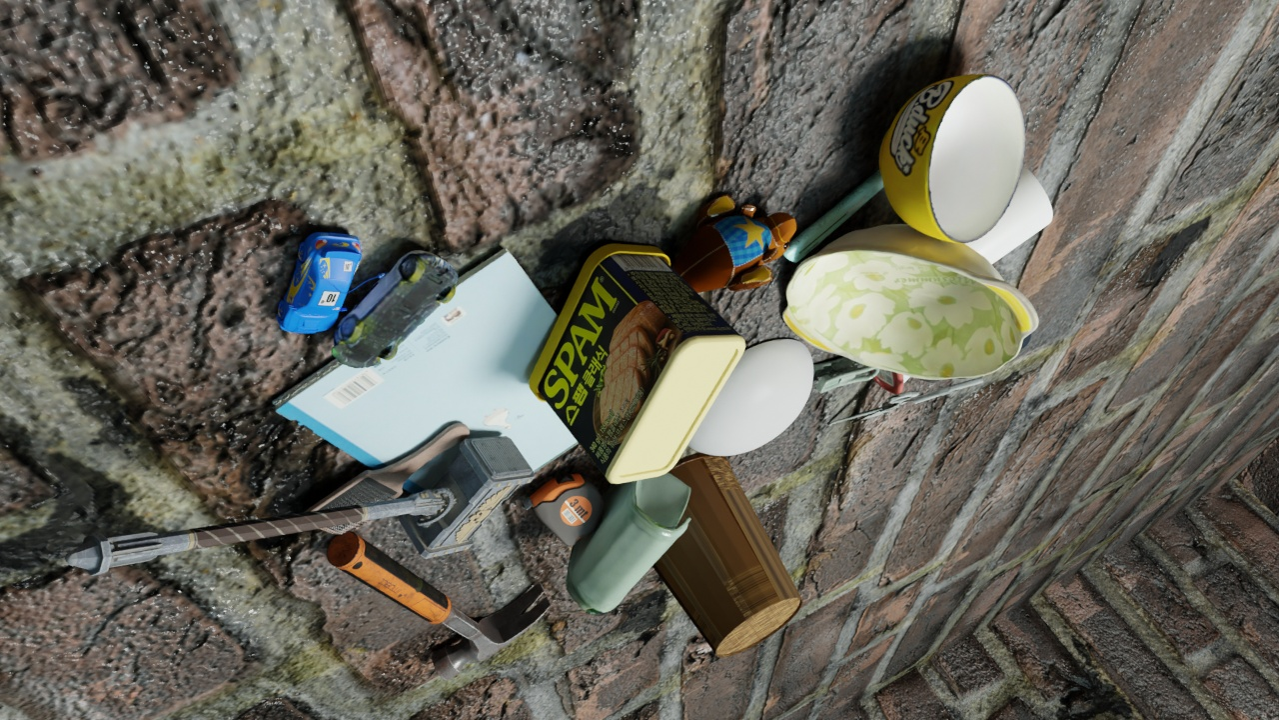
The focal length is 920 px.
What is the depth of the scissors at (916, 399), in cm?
99.6
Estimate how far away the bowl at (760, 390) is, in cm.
87.3
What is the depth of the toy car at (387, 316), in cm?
55.5
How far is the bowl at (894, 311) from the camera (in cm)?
75.4
